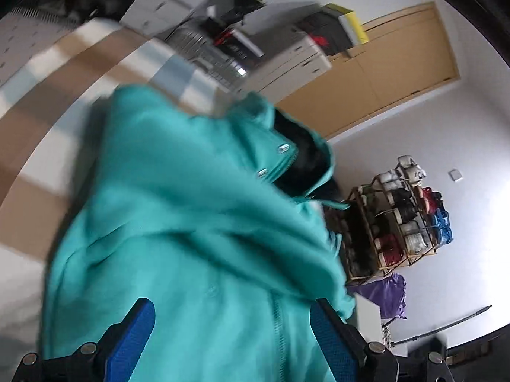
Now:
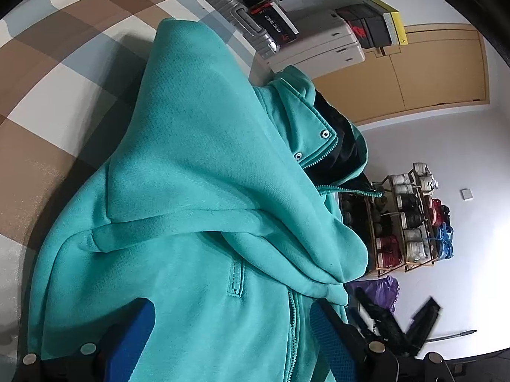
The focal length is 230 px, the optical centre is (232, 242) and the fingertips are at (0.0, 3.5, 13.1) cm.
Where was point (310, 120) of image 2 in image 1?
[265, 139]
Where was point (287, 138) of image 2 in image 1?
[250, 159]
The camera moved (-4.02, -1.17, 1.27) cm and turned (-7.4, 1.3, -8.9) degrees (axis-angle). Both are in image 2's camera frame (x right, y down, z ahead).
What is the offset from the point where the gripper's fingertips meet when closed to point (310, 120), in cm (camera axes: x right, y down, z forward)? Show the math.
Same point in image 1: (265, 139)
Lens distortion: too large to triangulate
Depth by eye ~ 24.8 cm
Right of the camera ~ 9.8 cm
Down from the camera ~ -15.5 cm
From the fingertips = (right, down, depth) - fingertips = (9.8, -15.5, 24.8) - (0.0, 3.5, 13.1) = (9.8, -19.0, 11.7) cm
Is that point where the fingertips would close? no
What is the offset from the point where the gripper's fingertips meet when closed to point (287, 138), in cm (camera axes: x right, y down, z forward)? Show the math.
Same point in image 1: (250, 159)
Lens distortion: too large to triangulate
Depth by eye ~ 26.1 cm
Right of the camera ~ 6.9 cm
Down from the camera ~ -13.1 cm
From the fingertips = (right, down, depth) - fingertips = (6.9, -13.1, 26.1) - (0.0, 3.5, 13.1) = (6.9, -16.6, 13.0) cm
Is that point where the fingertips would close? no
